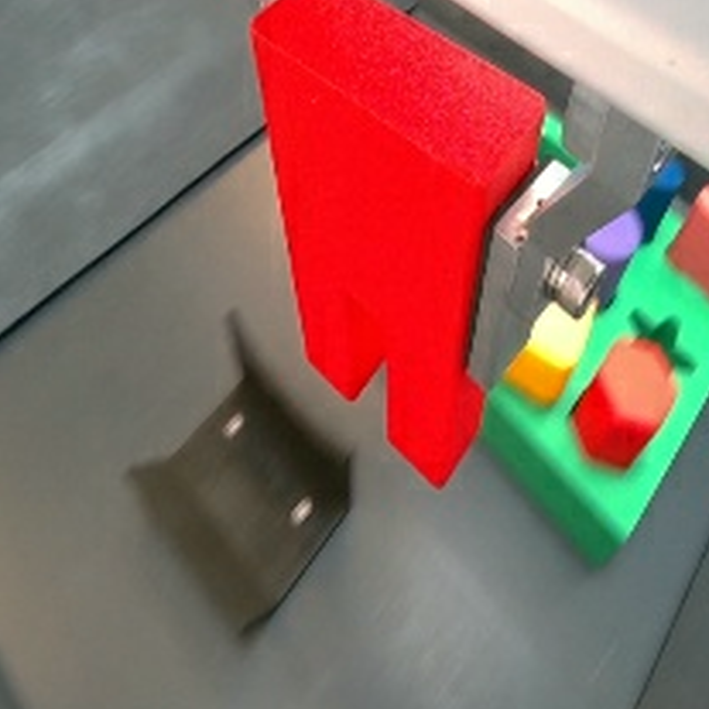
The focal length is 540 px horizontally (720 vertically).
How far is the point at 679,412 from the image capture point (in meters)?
0.381

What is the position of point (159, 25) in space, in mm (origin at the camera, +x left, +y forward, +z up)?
(186, 511, 236)

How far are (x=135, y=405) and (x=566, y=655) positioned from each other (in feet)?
1.162

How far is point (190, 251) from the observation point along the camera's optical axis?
0.502 metres

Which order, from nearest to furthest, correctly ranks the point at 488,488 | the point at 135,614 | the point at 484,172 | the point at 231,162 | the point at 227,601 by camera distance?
the point at 484,172 < the point at 227,601 < the point at 135,614 < the point at 488,488 < the point at 231,162

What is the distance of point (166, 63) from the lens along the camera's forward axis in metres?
0.515

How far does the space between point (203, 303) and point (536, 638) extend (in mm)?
337

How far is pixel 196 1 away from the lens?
52.9 centimetres

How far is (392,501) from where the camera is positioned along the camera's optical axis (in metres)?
0.406

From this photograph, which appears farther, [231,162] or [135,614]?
[231,162]

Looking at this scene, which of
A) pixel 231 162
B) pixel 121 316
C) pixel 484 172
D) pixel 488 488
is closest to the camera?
pixel 484 172

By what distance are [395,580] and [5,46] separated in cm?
45.7

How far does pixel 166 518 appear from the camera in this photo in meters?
0.363

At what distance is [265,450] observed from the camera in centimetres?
41.4

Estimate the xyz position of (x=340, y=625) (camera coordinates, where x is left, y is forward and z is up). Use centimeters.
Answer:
(0.9, 36.9, -14.0)

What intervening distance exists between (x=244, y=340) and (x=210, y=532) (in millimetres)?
105

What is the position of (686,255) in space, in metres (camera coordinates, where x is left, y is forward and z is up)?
(-0.270, 0.423, 0.061)

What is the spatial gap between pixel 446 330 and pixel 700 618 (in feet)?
1.100

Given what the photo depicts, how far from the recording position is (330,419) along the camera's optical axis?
0.433 meters

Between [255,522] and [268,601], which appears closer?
[268,601]

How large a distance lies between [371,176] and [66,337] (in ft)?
1.386

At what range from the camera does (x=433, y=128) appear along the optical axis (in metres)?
0.105

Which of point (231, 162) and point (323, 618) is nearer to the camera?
point (323, 618)
